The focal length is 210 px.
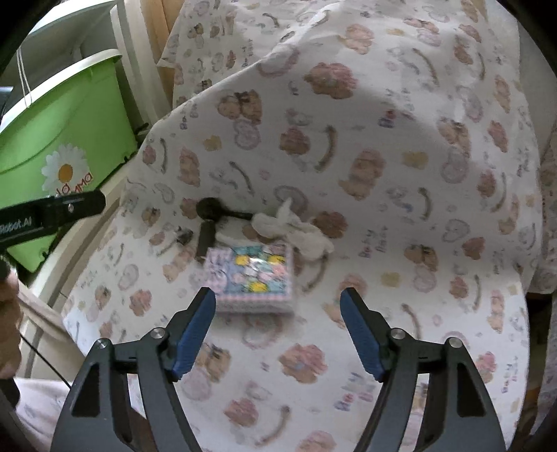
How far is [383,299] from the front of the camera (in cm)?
15.7

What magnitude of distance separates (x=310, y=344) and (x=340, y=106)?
0.170 m

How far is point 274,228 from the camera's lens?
199 mm

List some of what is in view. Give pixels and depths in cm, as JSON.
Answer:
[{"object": "crumpled white tissue", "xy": [296, 229], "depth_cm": 19.1}, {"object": "short dark stick", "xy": [204, 240], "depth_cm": 21.3}, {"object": "black spoon", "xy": [216, 212], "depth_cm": 23.2}, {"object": "patterned tissue pack", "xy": [252, 276], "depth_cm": 15.3}, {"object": "teddy-bear sheet", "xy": [400, 146], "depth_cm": 12.3}]

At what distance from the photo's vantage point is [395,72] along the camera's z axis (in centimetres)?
10.4

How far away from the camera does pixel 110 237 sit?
25.5 cm

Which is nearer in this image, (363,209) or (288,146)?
(288,146)

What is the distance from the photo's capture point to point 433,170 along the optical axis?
4.87 inches

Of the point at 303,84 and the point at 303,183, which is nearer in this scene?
the point at 303,84

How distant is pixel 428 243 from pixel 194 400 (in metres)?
0.253

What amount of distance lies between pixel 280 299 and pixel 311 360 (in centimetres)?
5.2

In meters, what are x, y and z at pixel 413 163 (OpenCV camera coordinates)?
(0.099, -0.052, 0.128)

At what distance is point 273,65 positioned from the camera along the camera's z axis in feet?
0.375

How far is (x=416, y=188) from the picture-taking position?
0.465 feet

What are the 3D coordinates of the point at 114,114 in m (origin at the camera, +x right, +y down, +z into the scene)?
(-0.354, -0.259, 0.303)

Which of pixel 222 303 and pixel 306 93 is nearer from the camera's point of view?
pixel 306 93

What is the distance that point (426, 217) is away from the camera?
0.517ft

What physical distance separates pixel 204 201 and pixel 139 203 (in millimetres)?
133
